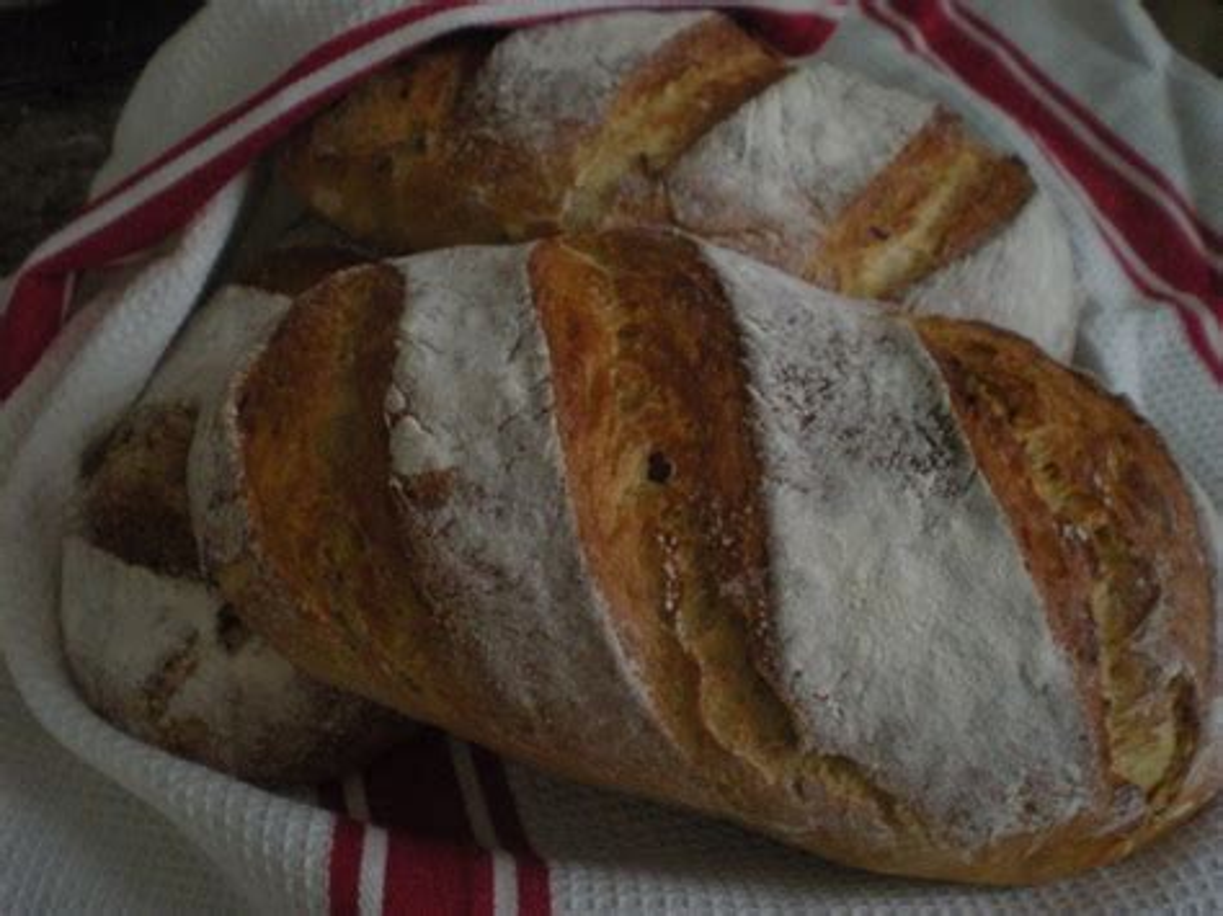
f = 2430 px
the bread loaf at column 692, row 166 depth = 73.4 centimeters
